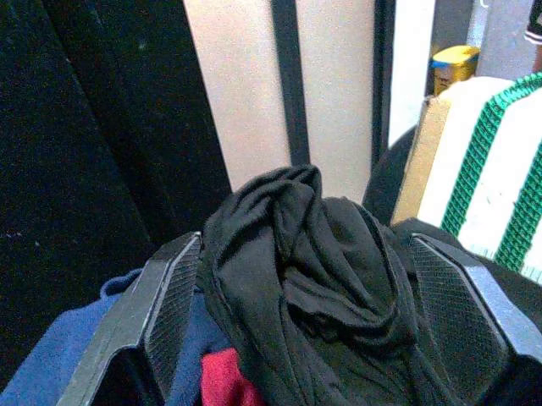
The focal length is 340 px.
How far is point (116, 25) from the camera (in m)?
0.318
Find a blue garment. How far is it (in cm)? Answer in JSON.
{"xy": [40, 381], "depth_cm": 19.2}
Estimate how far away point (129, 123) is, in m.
0.356
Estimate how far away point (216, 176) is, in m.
0.448
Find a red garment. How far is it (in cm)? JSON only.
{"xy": [224, 388], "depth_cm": 17.1}
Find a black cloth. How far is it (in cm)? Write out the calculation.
Location: (303, 277)
Edges: (225, 331), (406, 272)
Span in pixels = sqrt((406 - 225)**2 + (331 - 272)**2) = 190 px
True span ~ 10.4 cm
Depth = focal length * true span / span in pixels = 340 * 10.4 / 190 = 18.6 cm
